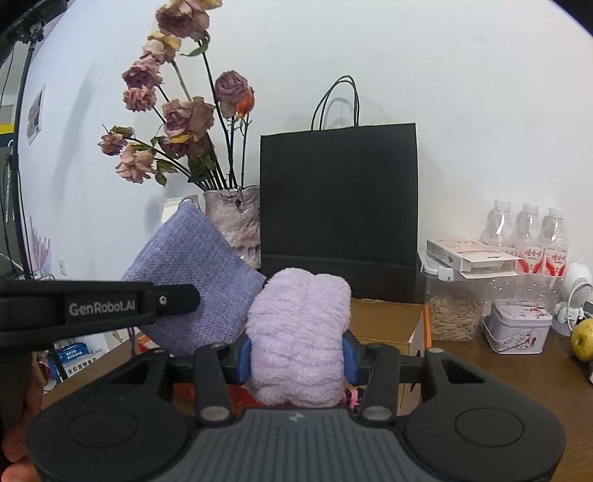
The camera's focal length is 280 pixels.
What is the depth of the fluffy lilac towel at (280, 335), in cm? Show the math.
True size ≈ 4.0 cm
Endpoints: (247, 333), (341, 341)
Apparent size = √((341 - 247)² + (341 - 333)²) = 94 px
Depth = focal length × true size / apparent size = 280 × 4.0 / 94 = 11.9 cm
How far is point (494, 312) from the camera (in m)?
0.35
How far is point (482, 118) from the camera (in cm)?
35.4
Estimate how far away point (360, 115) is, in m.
0.44
